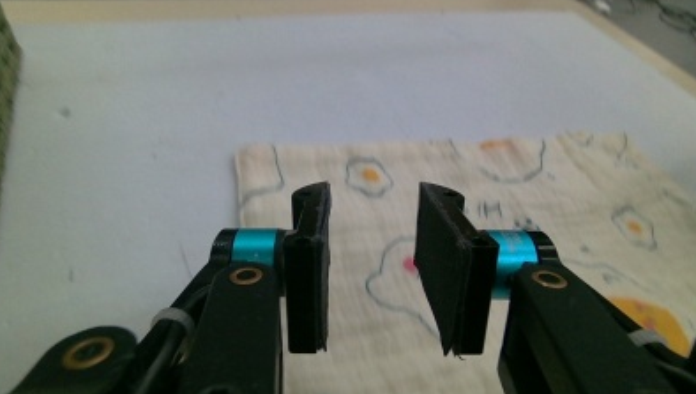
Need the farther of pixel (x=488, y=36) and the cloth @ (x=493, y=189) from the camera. pixel (x=488, y=36)
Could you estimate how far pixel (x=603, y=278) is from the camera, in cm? 20.9 cm
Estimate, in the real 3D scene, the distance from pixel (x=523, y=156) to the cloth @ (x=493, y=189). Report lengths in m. 0.048 m
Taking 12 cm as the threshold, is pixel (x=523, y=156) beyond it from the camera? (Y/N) Y
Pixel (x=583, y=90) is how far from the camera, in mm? 341 mm
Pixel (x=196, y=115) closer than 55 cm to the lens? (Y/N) Y
